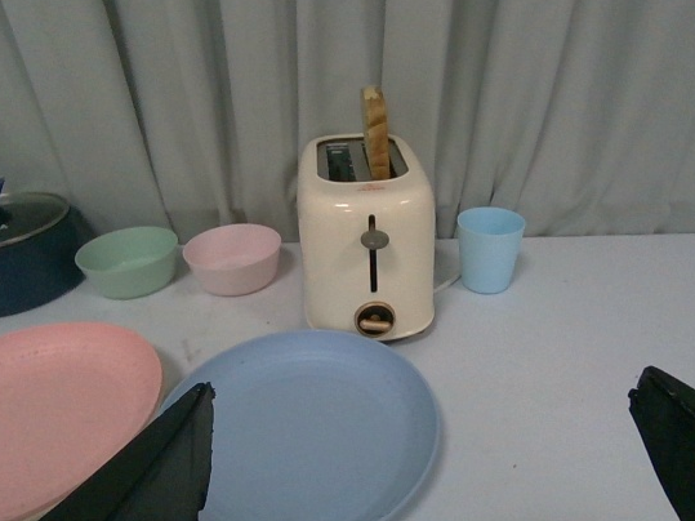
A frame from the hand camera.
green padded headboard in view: False.
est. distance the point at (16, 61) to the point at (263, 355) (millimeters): 472
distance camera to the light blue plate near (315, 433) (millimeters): 432
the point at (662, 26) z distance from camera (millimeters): 577
